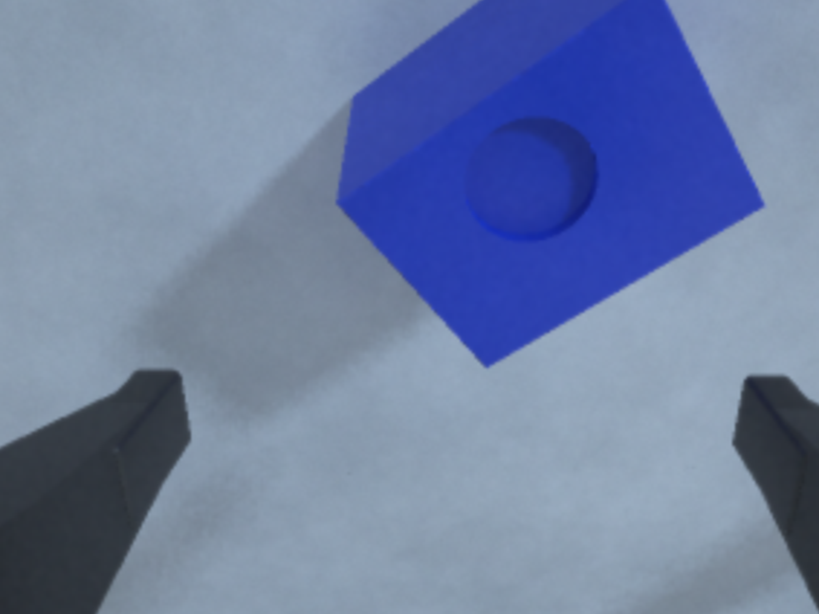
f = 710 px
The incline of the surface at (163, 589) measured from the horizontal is 0°.
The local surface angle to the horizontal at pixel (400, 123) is 90°.
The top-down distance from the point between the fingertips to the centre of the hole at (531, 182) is 30 mm.
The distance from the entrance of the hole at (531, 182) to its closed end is 4 mm.
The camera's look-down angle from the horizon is 56°.
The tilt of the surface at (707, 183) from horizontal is 0°.
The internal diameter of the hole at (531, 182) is 27 mm.
